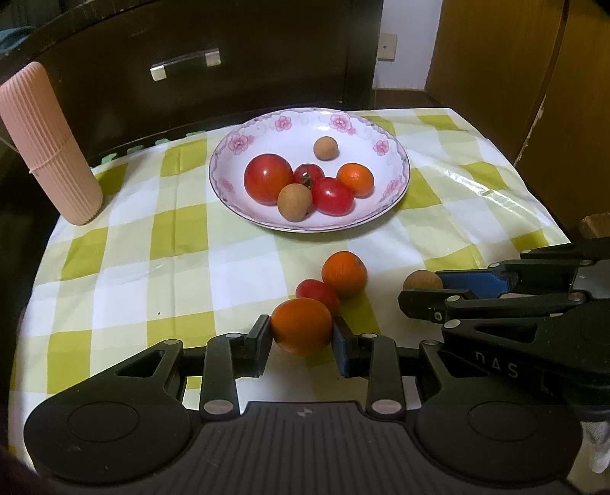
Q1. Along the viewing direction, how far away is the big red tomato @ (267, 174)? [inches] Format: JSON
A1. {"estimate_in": 8.8}

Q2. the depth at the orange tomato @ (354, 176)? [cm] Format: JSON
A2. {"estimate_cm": 23.1}

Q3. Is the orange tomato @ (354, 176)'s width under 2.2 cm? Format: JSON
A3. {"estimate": false}

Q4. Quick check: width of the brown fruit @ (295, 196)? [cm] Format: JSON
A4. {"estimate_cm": 2.6}

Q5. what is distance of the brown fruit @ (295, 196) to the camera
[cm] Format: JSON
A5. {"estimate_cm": 21.8}

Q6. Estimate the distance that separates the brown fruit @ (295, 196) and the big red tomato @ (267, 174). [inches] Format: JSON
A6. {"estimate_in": 1.2}

